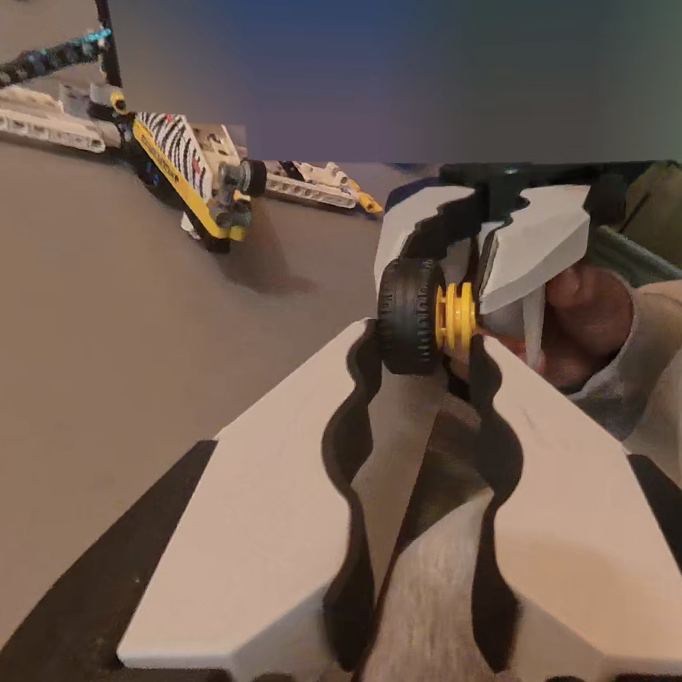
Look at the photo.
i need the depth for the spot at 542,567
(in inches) 2.7 inches
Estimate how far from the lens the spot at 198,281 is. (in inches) 10.8 inches
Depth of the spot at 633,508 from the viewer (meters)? 0.075 meters
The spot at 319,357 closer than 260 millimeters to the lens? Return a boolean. True
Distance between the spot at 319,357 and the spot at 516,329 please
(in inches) 5.8 inches
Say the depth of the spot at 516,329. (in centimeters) 24.3 centimeters
